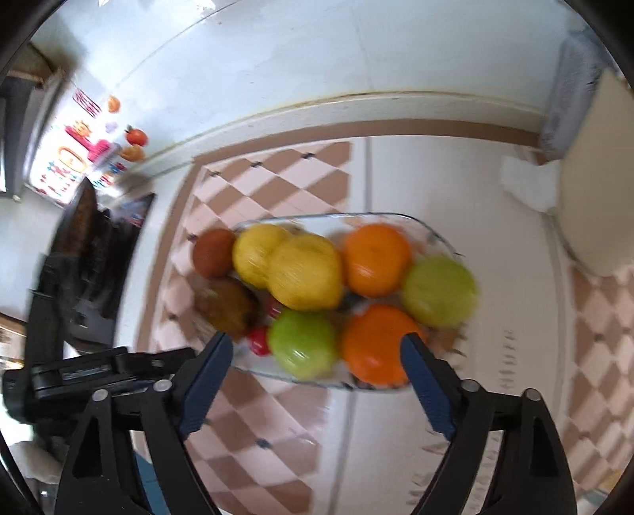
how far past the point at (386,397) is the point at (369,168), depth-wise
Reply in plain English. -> Around 8.5 cm deeper.
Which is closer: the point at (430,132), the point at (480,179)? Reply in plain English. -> The point at (480,179).
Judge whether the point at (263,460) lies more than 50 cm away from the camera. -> no
